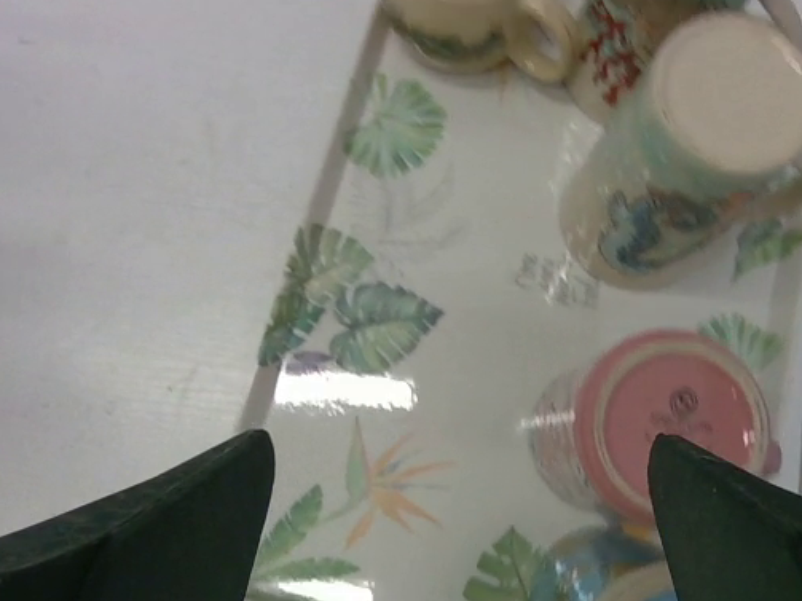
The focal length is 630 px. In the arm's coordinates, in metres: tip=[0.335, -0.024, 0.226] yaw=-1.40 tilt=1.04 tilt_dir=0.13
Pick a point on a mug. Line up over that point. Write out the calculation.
Mug: pixel (461, 29)
Spot straight below the gripper: (439, 467)
Gap right in the image ≈ 0.007 m
Gap up in the image ≈ 0.245 m
Image right, in the arm's axes = (cos(yaw), sin(yaw)) = (cos(-1.40), sin(-1.40)) = (0.170, -0.985)
Image up, in the arm's axes = (-sin(yaw), cos(yaw)) = (0.985, 0.170)
Move = gap right * image right + gap up * image up = 0.007 * (0.170, -0.985) + 0.245 * (0.985, 0.170) = (0.243, 0.035) m
Goal = tip + move = (0.335, -0.024) + (0.243, 0.035) = (0.578, 0.011) m
Length of the move = sqrt(0.243^2 + 0.035^2) = 0.246 m
Lined up before the move (within 0.02 m)? 0.246 >= 0.02, so no
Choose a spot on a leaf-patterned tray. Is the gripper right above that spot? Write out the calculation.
Leaf-patterned tray: pixel (432, 308)
Spot straight below the gripper: (439, 467)
Gap right in the image ≈ -0.006 m
Gap up in the image ≈ 0.095 m
Image right, in the arm's axes = (cos(yaw), sin(yaw)) = (cos(-1.40), sin(-1.40)) = (0.170, -0.985)
Image up, in the arm's axes = (-sin(yaw), cos(yaw)) = (0.985, 0.170)
Move = gap right * image right + gap up * image up = -0.006 * (0.170, -0.985) + 0.095 * (0.985, 0.170) = (0.093, 0.022) m
Goal = tip + move = (0.335, -0.024) + (0.093, 0.022) = (0.428, -0.002) m
Length of the move = sqrt(0.093^2 + 0.022^2) = 0.096 m
Lined up (within 0.02 m)? 0.096 >= 0.02, so no
